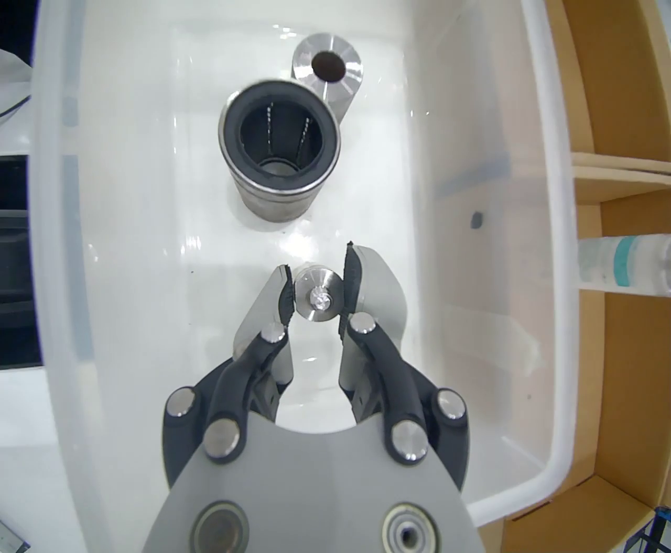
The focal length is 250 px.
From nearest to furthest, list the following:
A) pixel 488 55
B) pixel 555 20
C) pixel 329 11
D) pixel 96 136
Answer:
1. pixel 488 55
2. pixel 96 136
3. pixel 329 11
4. pixel 555 20

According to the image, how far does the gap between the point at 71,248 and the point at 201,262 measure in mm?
75

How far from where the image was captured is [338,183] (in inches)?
7.12

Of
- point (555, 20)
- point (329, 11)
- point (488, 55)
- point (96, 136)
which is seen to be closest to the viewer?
point (488, 55)

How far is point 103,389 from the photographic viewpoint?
15.0 cm

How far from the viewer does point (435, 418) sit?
2.55 inches

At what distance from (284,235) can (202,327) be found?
81mm

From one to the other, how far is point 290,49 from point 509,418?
0.270m

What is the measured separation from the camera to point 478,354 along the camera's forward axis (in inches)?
5.68

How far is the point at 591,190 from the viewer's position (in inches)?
6.70

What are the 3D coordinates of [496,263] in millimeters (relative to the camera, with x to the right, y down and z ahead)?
(92, -1, 130)

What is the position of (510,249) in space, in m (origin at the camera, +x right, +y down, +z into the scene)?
(0.094, -0.008, 0.121)

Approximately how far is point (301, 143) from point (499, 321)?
0.144 meters

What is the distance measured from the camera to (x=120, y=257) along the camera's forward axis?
0.150 metres

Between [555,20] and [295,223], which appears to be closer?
[295,223]

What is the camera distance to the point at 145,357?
6.13 inches

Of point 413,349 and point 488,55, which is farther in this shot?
point 413,349

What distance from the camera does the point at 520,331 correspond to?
11.8cm

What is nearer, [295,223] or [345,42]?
[345,42]

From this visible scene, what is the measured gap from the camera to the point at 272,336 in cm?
8.5

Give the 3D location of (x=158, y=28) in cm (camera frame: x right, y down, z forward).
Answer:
(-10.8, -15.5, 15.2)

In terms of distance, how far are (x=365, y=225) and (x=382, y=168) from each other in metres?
0.045
